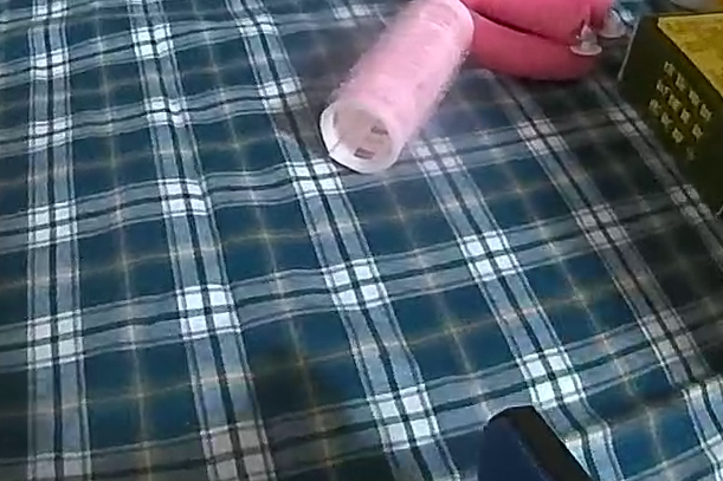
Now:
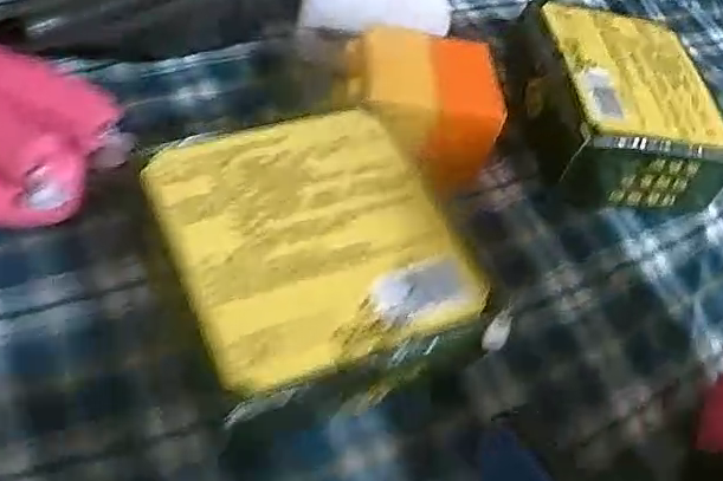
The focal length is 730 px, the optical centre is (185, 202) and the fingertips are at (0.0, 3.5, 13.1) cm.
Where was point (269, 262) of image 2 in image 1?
out of view
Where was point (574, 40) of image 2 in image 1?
out of view
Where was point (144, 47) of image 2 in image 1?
out of view
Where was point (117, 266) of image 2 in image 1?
[619, 109]
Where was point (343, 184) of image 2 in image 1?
out of view
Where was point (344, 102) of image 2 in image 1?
out of view
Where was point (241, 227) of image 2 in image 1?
[722, 58]
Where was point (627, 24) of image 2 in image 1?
out of view
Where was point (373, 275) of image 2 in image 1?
out of view
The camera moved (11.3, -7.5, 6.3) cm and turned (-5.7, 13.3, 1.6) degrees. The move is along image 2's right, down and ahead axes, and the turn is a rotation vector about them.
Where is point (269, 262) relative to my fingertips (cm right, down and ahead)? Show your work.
Match in image 1: out of view, so can't triangulate
Depth by eye ≈ 14.6 cm
Right of the camera = (x − centre x) × depth ÷ focal length = (269 − 185) × 14.6 ÷ 730 = 1.7 cm
Down from the camera = (y − centre y) × depth ÷ focal length = (262 − 202) × 14.6 ÷ 730 = 1.2 cm
From the fingertips = (right, down, depth) − fingertips = (1.7, 1.2, 14.6) − (0.0, 3.5, 13.1) = (1.7, -2.3, 1.5) cm
Between the fingers? no
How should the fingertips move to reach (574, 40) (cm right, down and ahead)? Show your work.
Match in image 1: out of view, so can't triangulate
Depth by eye ≈ 20.7 cm
Right of the camera ≈ 12.5 cm
Down from the camera ≈ -5.2 cm
From the fingertips = (right, down, depth) − fingertips = (12.5, -5.2, 20.7) − (0.0, 3.5, 13.1) = (12.5, -8.7, 7.6) cm
Between the fingers? no
